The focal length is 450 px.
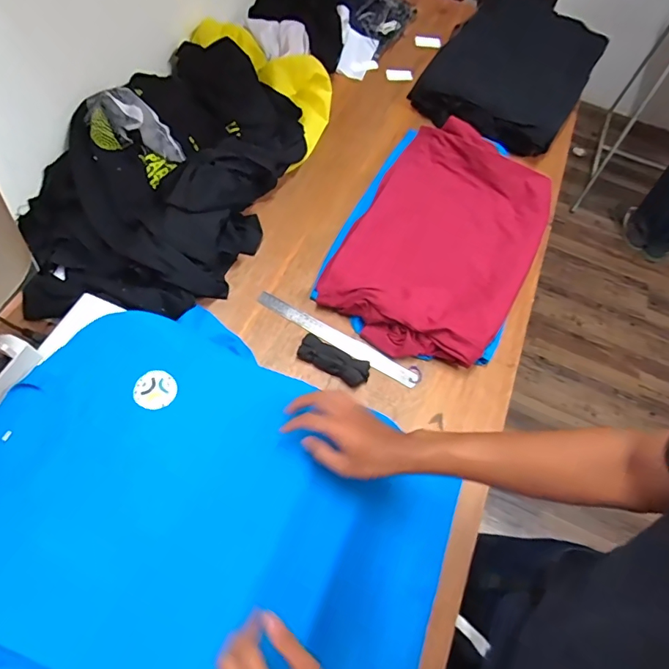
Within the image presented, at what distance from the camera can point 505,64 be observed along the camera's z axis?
3.416ft

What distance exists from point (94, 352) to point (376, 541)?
1.656ft

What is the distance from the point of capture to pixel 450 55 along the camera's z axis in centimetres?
105.7

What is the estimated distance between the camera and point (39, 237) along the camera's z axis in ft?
2.642

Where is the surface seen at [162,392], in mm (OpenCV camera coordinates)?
(-242, 82, 634)

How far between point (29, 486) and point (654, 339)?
2.138 meters

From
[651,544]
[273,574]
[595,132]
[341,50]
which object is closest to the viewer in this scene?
[651,544]

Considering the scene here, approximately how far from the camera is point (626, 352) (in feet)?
5.930

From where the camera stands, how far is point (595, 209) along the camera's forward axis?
2126 mm

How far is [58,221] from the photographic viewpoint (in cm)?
80.2

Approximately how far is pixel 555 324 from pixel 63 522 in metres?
1.778

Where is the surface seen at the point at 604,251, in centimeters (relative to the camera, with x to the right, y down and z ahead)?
(123.8, -37.9, 206.4)

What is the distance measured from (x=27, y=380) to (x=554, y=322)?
1.791 meters

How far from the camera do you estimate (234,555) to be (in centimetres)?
66.0

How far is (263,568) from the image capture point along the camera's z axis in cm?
66.1

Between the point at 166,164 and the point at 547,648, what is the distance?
0.906 meters

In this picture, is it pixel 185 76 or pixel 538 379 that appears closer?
pixel 185 76

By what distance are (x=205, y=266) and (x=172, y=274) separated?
0.063 m

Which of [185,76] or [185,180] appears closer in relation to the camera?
[185,180]

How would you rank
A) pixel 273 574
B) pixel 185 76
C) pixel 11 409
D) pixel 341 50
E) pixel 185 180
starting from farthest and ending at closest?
1. pixel 341 50
2. pixel 185 76
3. pixel 185 180
4. pixel 273 574
5. pixel 11 409

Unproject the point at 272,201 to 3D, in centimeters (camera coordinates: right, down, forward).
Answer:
(-13.1, -28.1, 95.3)

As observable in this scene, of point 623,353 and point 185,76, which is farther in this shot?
point 623,353

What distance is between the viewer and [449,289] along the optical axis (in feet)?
2.756
